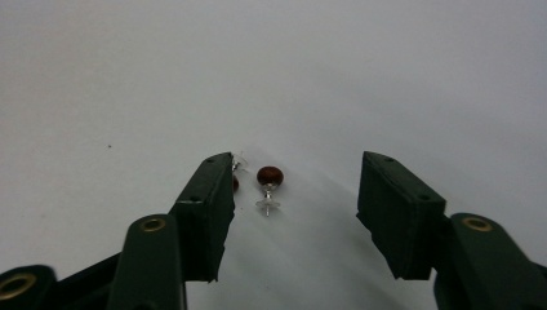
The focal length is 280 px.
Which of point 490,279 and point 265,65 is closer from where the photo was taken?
point 490,279

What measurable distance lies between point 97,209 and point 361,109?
0.133m

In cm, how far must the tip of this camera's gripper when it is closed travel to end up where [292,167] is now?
1.6

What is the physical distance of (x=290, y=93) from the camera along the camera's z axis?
149mm

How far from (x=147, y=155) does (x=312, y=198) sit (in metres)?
0.080

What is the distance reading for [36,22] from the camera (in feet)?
0.603

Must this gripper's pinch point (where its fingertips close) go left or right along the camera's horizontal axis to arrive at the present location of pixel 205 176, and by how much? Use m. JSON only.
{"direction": "left", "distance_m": 0.028}

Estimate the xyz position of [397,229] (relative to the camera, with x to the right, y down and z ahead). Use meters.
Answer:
(0.033, 0.020, 0.073)

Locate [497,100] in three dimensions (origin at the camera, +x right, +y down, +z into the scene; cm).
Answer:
(11.6, -2.8, 14.3)

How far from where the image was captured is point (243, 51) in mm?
165

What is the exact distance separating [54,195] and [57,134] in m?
0.034

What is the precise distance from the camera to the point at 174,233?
61 millimetres

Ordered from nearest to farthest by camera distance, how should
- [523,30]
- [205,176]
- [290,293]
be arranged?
[205,176] < [290,293] < [523,30]

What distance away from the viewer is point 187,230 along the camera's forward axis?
2.69 inches

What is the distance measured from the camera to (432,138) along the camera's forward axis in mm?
133

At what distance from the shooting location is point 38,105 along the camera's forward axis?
0.494ft

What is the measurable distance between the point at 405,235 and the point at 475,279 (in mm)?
19

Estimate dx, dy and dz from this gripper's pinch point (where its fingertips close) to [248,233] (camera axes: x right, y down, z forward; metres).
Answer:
(-0.019, 0.026, 0.003)

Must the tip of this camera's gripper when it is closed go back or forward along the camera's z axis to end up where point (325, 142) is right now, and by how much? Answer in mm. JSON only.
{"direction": "forward", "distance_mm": 22}

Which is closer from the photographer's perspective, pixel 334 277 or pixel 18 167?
pixel 334 277

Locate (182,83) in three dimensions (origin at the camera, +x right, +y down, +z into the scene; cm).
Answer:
(-5.0, -3.9, 15.5)

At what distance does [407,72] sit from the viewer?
153 millimetres

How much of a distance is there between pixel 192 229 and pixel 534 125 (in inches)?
6.47

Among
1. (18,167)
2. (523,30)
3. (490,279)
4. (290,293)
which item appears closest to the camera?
(490,279)

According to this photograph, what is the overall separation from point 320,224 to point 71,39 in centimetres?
18.7

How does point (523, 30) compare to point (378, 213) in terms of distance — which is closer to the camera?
point (378, 213)

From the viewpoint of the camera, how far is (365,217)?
0.099 metres
